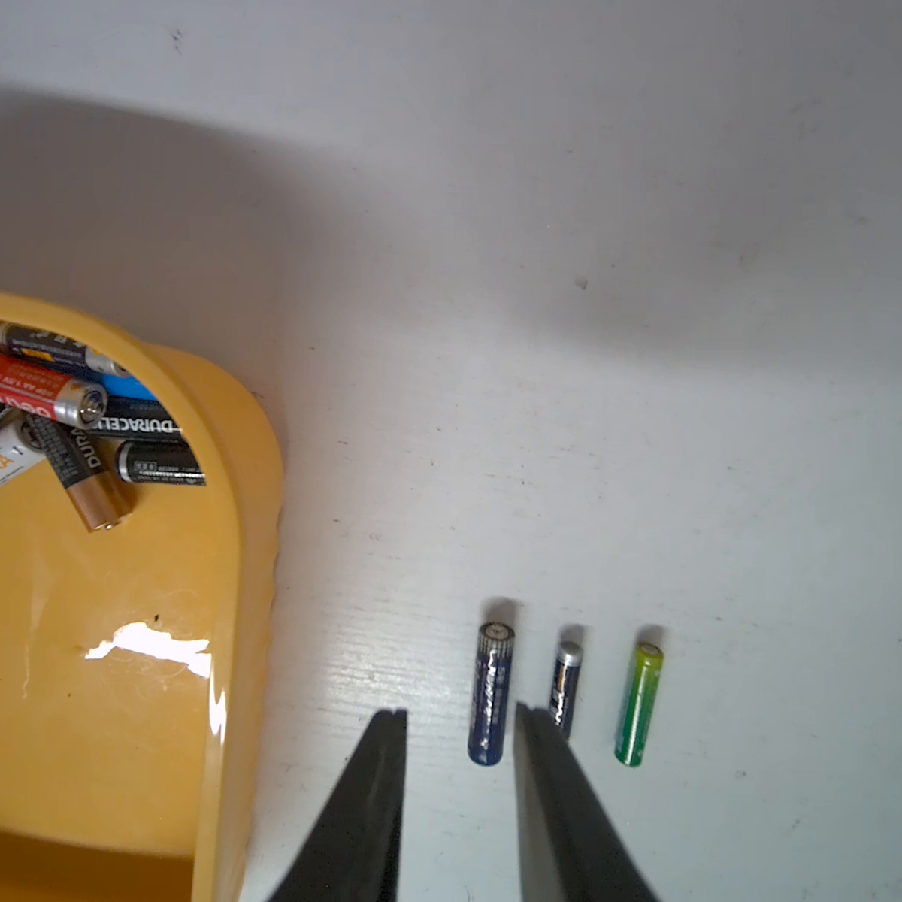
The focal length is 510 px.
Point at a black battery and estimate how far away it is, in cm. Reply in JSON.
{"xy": [150, 461], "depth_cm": 16.6}
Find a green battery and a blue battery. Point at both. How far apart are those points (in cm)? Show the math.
Green battery: pixel (646, 665), depth: about 18.3 cm
Blue battery: pixel (496, 637), depth: about 18.0 cm
Gap across the image: about 5.6 cm
Depth gap = 18.3 - 18.0 = 0.3 cm
Total distance = sqrt(gap across the image^2 + depth gap^2) = sqrt(5.6^2 + 0.3^2) = 5.6 cm
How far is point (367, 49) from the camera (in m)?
0.16
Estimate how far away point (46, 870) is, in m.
0.20
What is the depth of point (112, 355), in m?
0.11
